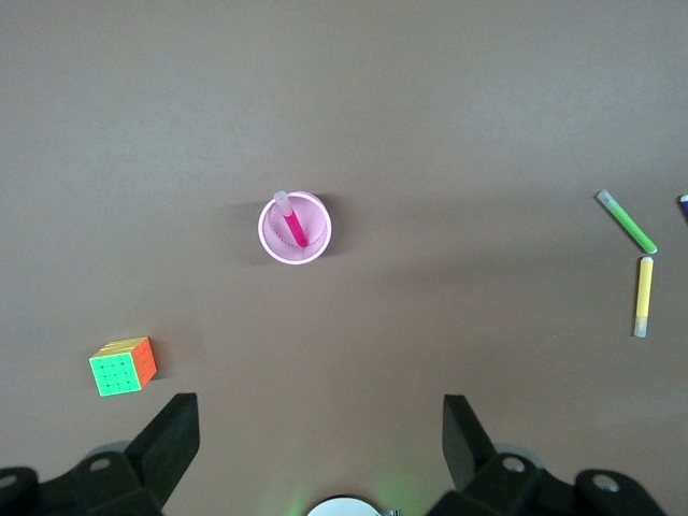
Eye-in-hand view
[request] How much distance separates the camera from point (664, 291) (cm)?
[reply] 66.1 cm
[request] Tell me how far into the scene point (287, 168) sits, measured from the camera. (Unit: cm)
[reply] 59.6 cm
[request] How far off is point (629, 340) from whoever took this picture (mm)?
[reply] 676 mm
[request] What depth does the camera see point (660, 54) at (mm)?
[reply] 585 mm
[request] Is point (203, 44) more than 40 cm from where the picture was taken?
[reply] Yep
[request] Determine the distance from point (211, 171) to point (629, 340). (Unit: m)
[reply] 0.709 m
